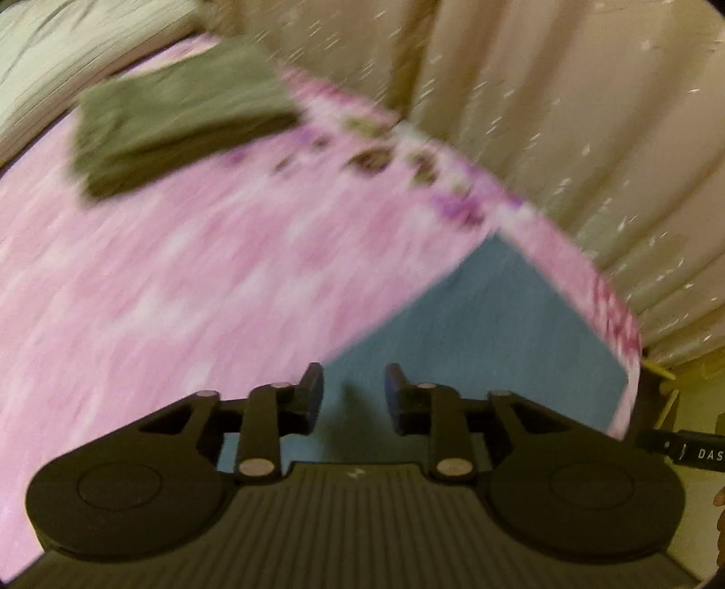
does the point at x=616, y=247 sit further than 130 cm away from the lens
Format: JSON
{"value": false}
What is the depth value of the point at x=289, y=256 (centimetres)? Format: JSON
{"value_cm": 29.6}
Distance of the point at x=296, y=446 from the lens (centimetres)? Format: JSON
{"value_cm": 19.9}
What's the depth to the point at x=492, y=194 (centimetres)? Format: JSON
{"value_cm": 35.4}
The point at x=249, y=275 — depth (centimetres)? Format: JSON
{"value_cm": 28.5}
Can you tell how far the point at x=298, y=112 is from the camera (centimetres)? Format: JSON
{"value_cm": 35.4}
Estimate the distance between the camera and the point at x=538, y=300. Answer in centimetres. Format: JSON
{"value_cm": 23.9}
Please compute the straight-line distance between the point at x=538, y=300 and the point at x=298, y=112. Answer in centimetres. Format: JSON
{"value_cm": 32.2}
